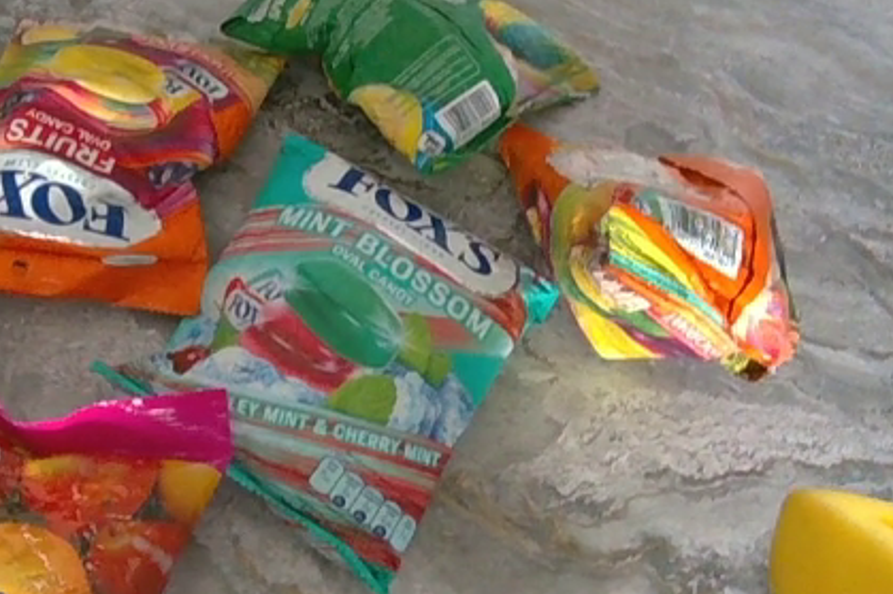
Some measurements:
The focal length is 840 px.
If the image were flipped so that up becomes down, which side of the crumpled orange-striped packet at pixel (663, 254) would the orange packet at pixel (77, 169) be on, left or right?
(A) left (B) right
(A) left
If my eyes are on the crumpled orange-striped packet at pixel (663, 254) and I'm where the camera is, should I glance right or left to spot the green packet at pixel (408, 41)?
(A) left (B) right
(A) left
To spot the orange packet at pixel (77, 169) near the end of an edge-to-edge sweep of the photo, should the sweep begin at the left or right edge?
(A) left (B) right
(B) right
